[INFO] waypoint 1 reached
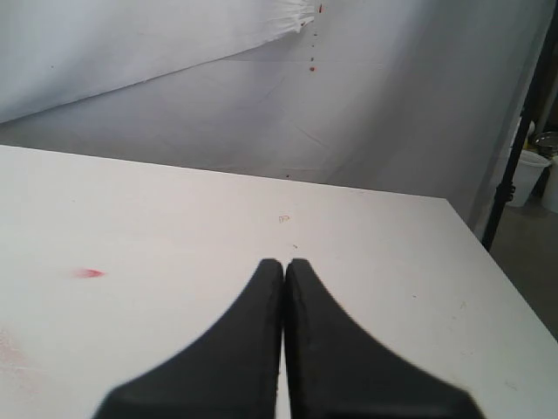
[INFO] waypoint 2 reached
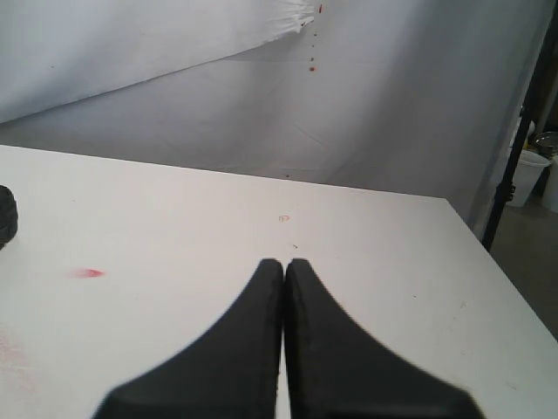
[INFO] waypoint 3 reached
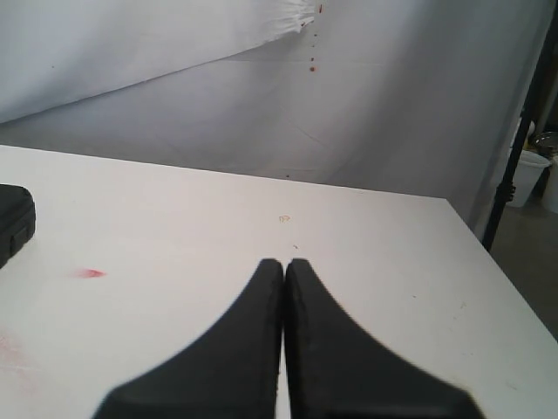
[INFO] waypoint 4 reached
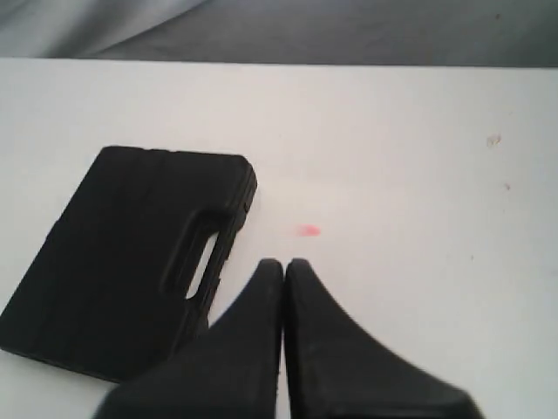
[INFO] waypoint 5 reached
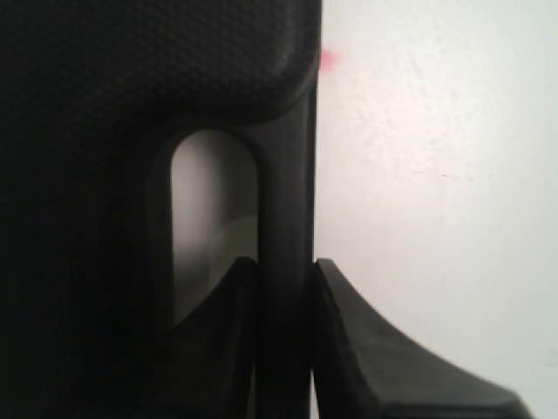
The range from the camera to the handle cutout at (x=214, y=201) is fourteen centimetres.
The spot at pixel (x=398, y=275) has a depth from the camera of fifteen centimetres.
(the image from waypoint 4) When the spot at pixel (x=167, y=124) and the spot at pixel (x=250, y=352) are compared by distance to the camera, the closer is the spot at pixel (x=250, y=352).
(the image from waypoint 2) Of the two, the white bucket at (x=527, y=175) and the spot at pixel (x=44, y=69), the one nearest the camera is the spot at pixel (x=44, y=69).
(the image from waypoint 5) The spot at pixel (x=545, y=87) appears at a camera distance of fourteen centimetres.
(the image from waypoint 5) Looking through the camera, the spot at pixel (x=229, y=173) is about fourteen centimetres away.
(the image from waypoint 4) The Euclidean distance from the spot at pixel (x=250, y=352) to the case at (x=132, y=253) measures forty-four centimetres.
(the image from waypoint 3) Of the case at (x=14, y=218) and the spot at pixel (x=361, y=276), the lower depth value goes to the case at (x=14, y=218).
